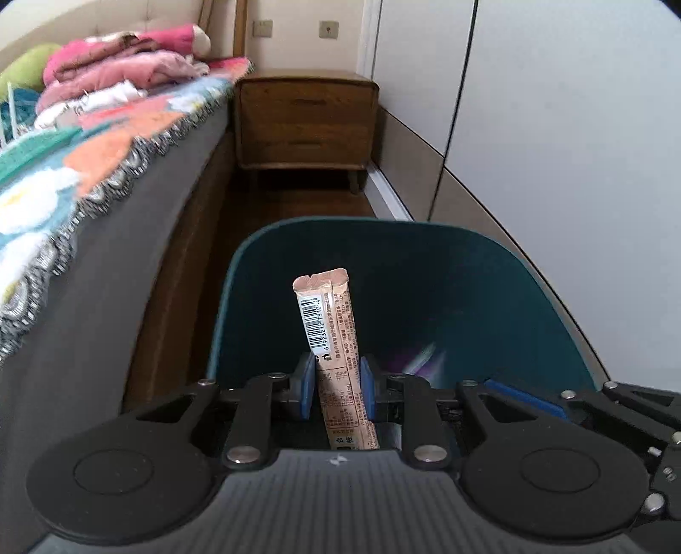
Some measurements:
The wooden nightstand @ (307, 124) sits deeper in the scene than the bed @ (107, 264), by 73 cm.
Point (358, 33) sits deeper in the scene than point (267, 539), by 101 cm.
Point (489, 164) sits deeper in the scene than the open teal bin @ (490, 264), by 24 cm.
